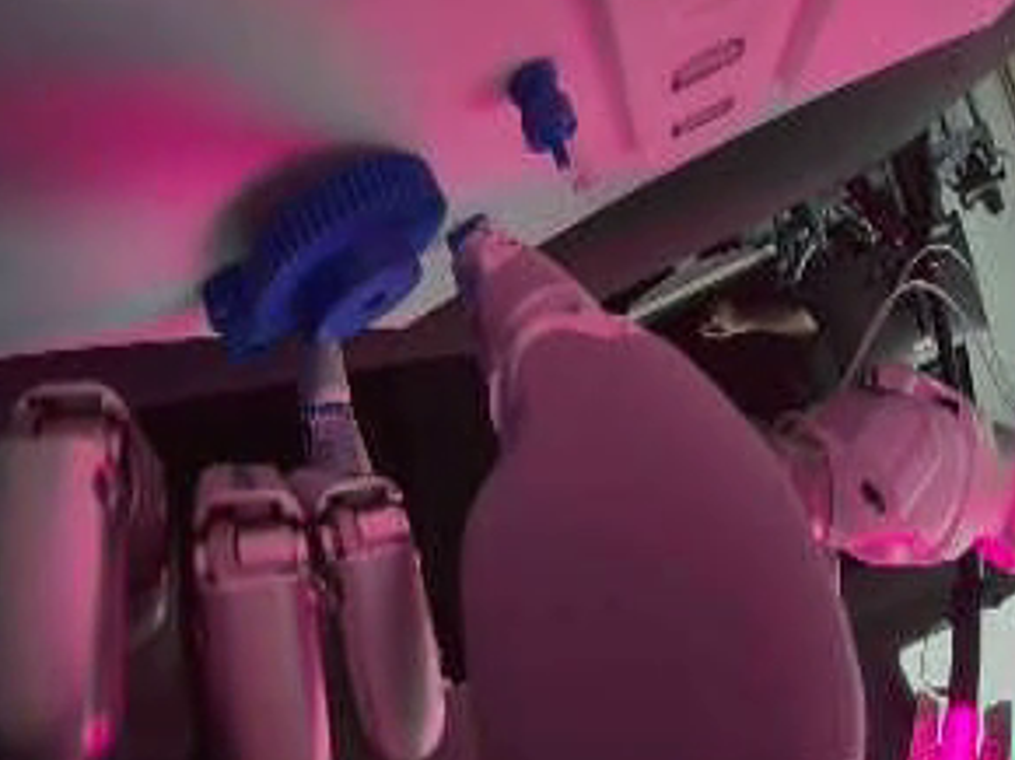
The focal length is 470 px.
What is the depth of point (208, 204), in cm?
10.2
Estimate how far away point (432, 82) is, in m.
0.098
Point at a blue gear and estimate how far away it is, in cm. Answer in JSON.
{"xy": [341, 253], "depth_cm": 12.1}
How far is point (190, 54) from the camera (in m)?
0.062
